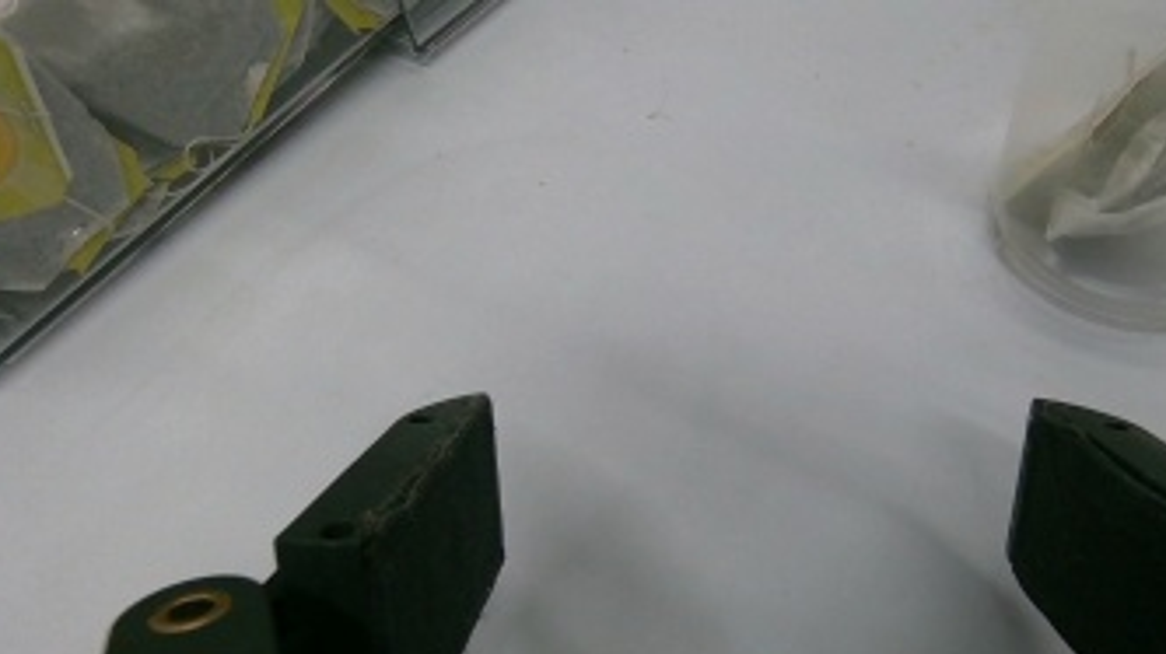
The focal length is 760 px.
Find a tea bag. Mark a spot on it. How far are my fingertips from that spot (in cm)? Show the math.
Where the fingertips would meet: at (752, 463), depth ≈ 11.2 cm
Tea bag: at (47, 180), depth ≈ 12.8 cm
Ahead = object depth - fingertip depth = 12.8 - 11.2 = 1.6 cm
Right of the fingertips ≈ -11.8 cm
Down from the fingertips ≈ -4.7 cm
Total distance = √(ahead² + right² + down²) = √(1.6² + (-11.8)² + (-4.7)²) = 12.8 cm
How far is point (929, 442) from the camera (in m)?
0.121
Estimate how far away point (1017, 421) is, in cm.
12.3
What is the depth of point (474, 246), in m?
0.148
